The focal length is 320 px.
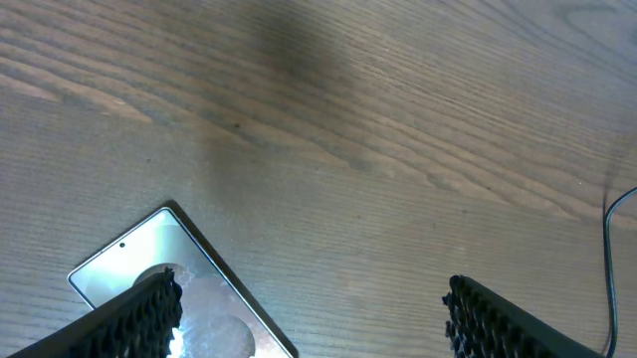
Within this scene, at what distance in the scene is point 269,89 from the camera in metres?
0.271

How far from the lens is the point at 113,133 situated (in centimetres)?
23.3

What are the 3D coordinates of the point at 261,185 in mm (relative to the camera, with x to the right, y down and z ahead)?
(-48, 5, 262)

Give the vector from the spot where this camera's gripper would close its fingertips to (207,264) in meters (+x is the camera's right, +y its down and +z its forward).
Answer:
(-0.084, 0.030, 0.147)

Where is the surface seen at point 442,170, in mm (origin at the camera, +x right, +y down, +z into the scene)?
(119, -9, 316)

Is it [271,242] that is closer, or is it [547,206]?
[271,242]

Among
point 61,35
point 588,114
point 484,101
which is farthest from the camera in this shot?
point 588,114

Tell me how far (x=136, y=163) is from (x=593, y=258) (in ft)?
1.571

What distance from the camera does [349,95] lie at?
0.293m

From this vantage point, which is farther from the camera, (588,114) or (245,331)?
(588,114)

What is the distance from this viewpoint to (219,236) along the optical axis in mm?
248

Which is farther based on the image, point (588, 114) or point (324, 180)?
point (588, 114)

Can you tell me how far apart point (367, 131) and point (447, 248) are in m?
0.136

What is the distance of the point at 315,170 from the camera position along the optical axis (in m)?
0.276

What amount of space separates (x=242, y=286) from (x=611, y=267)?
419mm

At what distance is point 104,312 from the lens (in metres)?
0.069

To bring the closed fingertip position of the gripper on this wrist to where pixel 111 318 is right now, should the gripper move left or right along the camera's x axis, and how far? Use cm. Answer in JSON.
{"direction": "left", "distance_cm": 4.3}

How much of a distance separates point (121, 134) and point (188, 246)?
0.095 meters

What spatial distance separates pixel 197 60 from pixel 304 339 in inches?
9.45

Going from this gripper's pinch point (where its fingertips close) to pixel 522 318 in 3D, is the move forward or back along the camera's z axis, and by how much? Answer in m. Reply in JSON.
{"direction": "back", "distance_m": 0.027}

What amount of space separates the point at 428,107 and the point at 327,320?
21.9 cm

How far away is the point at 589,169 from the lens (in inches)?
14.94

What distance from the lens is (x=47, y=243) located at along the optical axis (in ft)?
0.705

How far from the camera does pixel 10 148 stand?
21.4 cm

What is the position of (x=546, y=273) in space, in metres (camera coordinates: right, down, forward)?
(0.243, 0.102, 0.345)

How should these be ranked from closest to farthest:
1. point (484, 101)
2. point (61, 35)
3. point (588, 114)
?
point (61, 35) → point (484, 101) → point (588, 114)

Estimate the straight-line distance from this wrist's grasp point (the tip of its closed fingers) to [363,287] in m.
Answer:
0.198
